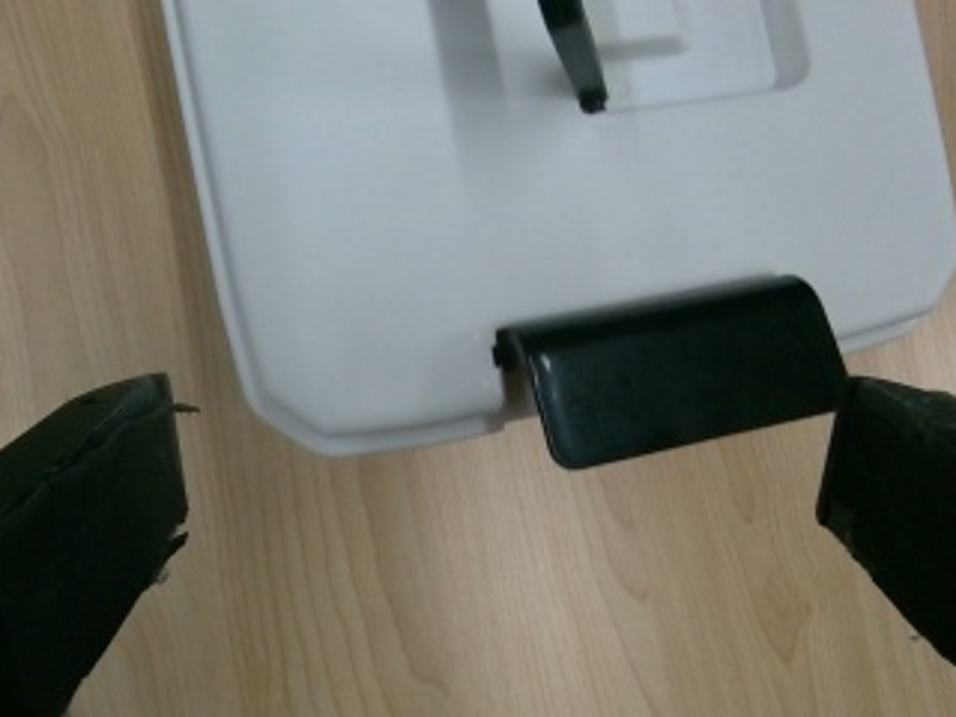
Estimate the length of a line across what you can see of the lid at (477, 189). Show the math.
Actual size ≈ 17.4 cm
Edges: (207, 238), (933, 109)
Size in the image = √((933 − 207)² + (238 − 109)²) = 737 px
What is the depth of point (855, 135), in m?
0.154
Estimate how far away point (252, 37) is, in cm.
13.6
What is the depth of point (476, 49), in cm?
14.3
